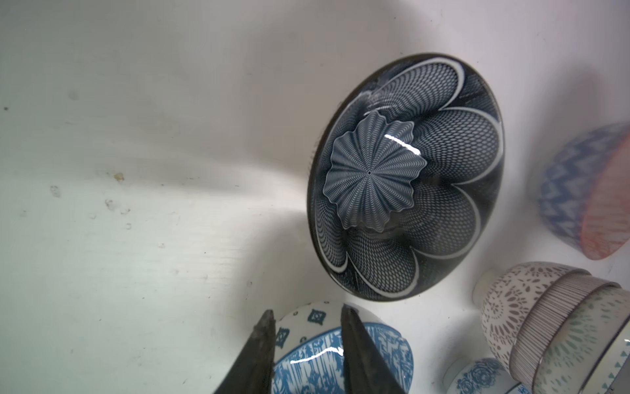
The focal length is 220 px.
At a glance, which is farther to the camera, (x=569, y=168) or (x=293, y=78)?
(x=569, y=168)

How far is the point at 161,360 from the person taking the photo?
14.8 cm

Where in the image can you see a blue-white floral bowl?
(341, 355)

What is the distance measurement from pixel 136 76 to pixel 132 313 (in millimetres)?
126

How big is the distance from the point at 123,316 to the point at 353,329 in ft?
0.46

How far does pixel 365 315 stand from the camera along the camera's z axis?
13.6 centimetres

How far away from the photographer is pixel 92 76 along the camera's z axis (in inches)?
3.95

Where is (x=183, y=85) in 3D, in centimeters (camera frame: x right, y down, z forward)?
(-6.5, -5.2, 11.2)

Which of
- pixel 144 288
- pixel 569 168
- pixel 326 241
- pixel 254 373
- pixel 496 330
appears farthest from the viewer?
pixel 496 330

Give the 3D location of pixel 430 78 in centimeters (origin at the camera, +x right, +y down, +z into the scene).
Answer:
(5.4, -5.0, 10.1)

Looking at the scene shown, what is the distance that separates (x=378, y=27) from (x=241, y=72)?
0.290 ft

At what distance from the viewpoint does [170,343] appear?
0.15 m

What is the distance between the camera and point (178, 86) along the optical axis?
111 mm

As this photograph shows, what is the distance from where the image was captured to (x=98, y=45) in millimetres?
98

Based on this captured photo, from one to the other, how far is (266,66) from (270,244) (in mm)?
102

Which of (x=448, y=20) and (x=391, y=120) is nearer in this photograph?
(x=391, y=120)

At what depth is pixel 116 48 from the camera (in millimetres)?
100

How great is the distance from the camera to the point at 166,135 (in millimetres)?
115
